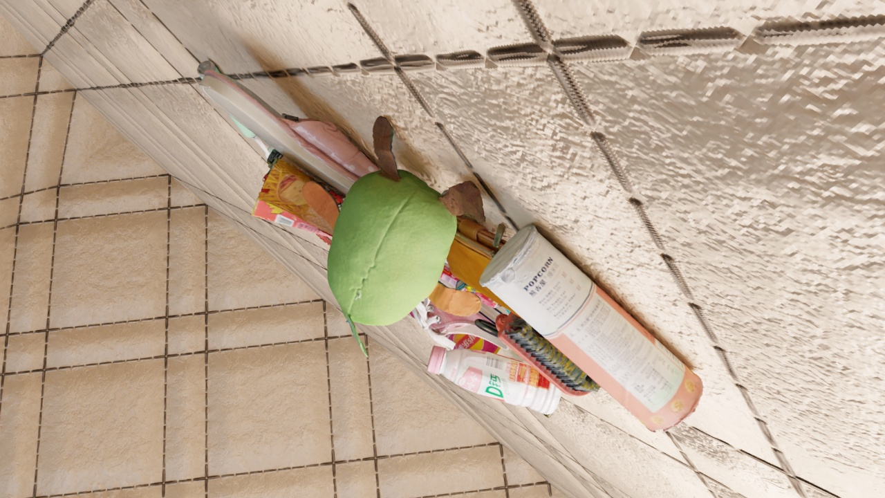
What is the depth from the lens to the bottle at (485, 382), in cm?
94.3
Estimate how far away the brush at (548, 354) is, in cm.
75.9
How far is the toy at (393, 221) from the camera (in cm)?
65.5
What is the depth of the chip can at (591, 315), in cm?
57.6
